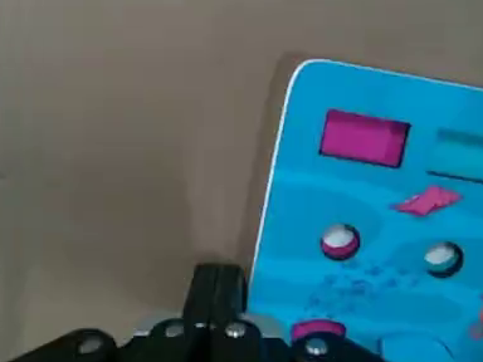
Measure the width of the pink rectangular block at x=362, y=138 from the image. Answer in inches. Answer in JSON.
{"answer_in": 0.5}
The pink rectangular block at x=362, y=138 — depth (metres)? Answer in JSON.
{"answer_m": 0.146}
